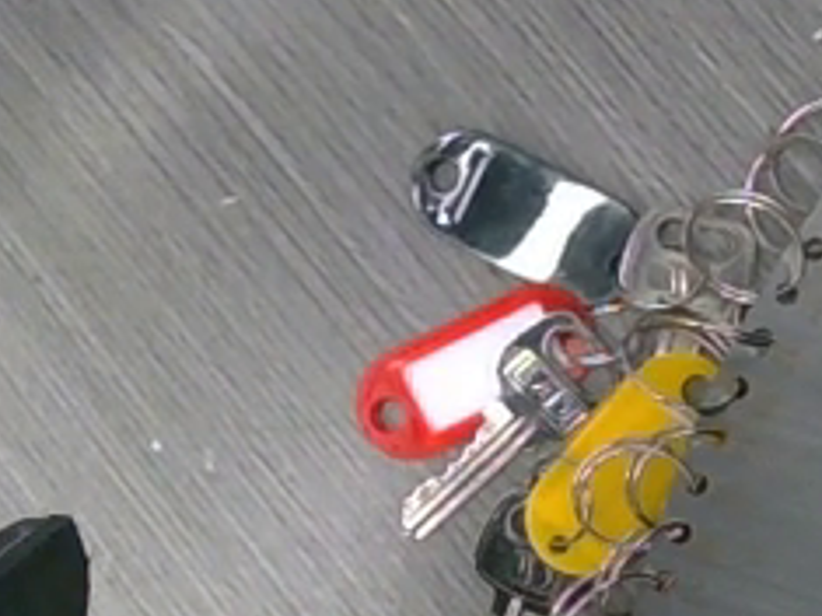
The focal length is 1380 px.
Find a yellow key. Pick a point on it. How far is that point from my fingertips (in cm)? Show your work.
Where the fingertips would meet: pixel (471, 555), depth ≈ 14.9 cm
Yellow key: pixel (624, 495), depth ≈ 26.0 cm
Forward = object depth − fingertip depth = 26.0 − 14.9 = 11.1 cm
Right of the fingertips ≈ 2.7 cm
Down from the fingertips ≈ 0.2 cm
Distance = √(forward² + right² + down²) = √(11.1² + 2.7² + 0.2²) = 11.4 cm
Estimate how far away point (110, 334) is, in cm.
28.0
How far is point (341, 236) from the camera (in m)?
0.274
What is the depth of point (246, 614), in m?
0.273
